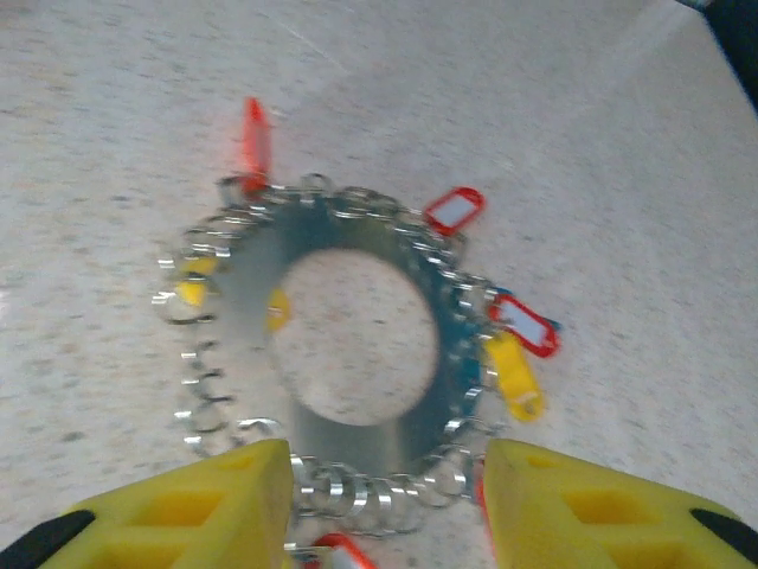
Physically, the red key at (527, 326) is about 4.7 centimeters in length.
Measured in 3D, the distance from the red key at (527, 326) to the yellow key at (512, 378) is 3.6 centimeters.
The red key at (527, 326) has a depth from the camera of 26.0 centimeters.
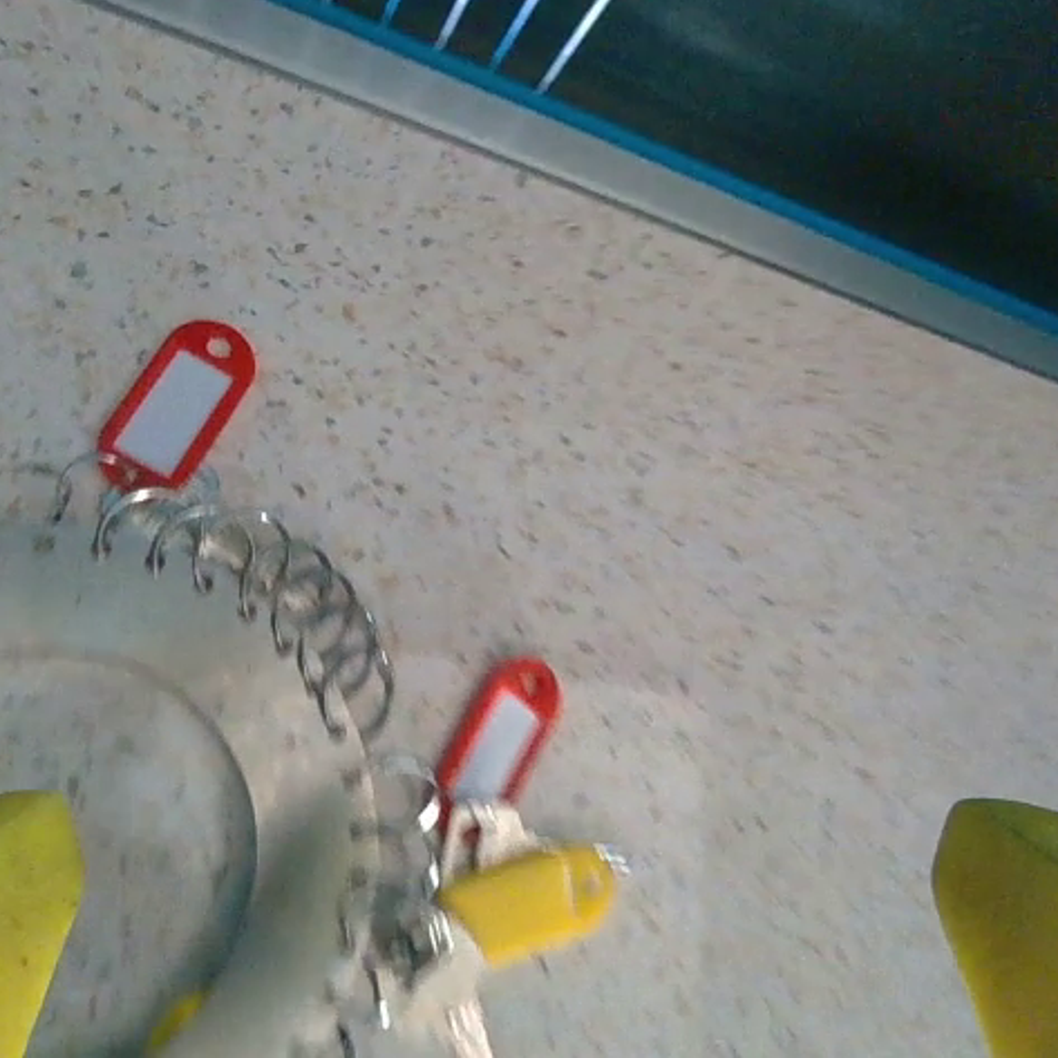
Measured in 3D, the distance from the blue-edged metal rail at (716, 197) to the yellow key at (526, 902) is 24.0 centimeters.
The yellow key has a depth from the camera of 21.3 centimeters.
